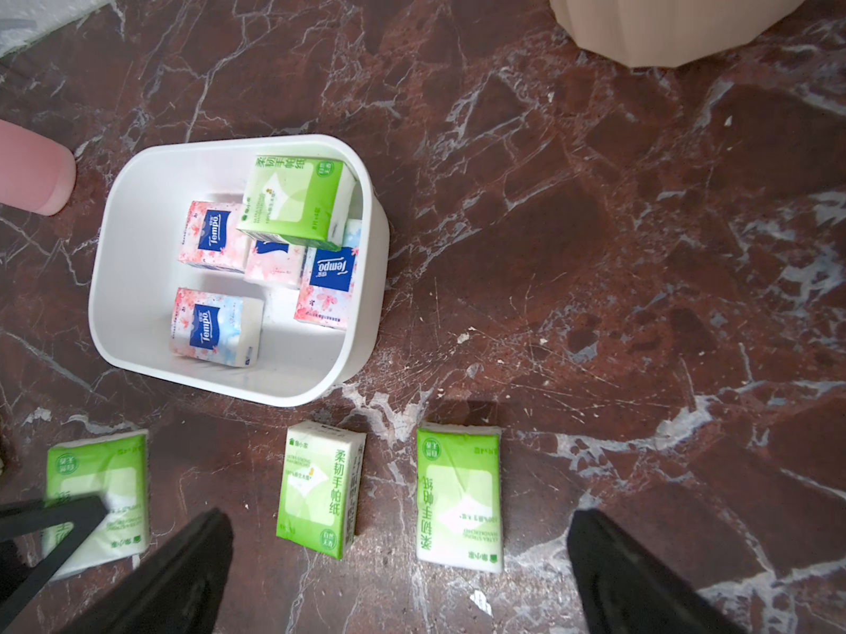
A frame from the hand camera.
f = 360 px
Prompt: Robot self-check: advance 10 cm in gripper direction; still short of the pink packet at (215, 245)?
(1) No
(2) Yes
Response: 2

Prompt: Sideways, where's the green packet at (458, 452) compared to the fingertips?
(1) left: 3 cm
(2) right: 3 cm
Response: 2

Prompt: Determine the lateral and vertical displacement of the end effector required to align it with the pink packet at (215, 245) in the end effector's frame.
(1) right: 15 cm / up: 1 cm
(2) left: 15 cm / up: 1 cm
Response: 2

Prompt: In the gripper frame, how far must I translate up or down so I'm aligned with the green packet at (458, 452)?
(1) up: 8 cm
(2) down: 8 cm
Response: 2

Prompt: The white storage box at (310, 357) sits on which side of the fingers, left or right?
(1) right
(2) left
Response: 2

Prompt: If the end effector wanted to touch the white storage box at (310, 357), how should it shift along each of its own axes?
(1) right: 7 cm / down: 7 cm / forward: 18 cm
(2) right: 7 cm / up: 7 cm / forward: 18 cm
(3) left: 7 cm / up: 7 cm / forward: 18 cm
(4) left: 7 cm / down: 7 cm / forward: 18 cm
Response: 4

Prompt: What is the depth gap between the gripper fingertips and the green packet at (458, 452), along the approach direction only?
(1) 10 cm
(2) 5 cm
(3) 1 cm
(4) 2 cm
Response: 1

